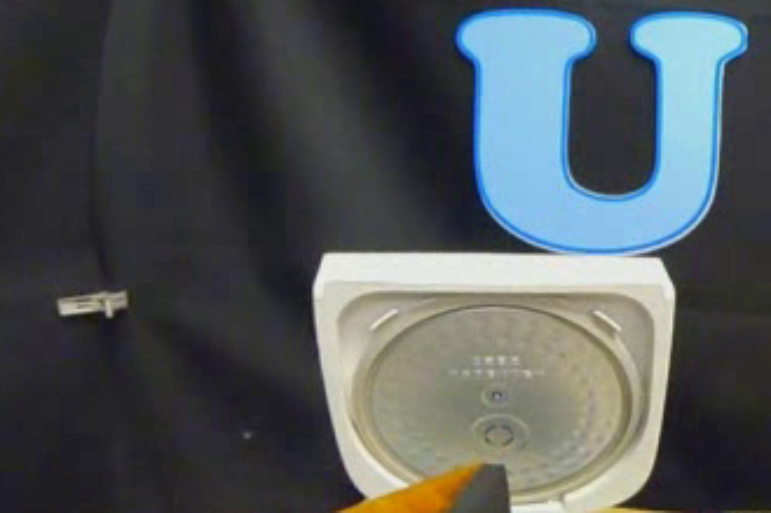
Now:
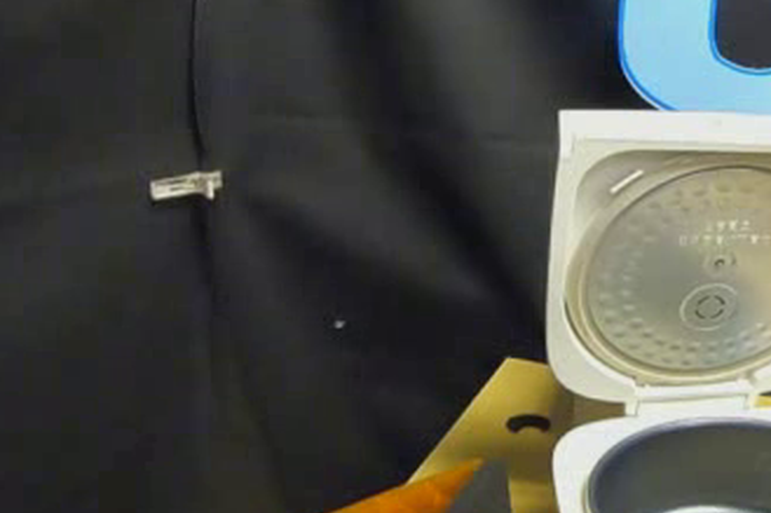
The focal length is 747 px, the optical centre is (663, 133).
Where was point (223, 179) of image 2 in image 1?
[128, 299]
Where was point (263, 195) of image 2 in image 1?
[168, 317]
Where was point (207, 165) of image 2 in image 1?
[112, 286]
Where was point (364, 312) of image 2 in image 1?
[265, 428]
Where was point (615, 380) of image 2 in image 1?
hidden
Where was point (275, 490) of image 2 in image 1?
out of view
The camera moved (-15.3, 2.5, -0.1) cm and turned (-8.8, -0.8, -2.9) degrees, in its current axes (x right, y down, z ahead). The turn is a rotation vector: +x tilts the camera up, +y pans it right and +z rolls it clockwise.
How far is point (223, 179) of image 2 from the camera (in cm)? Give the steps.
Same point in image 1: (128, 299)
Lens distortion: too large to triangulate
Estimated depth: about 82.0 cm
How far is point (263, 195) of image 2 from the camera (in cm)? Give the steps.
Same point in image 1: (168, 317)
Lens distortion: too large to triangulate
Estimated depth: about 84.7 cm
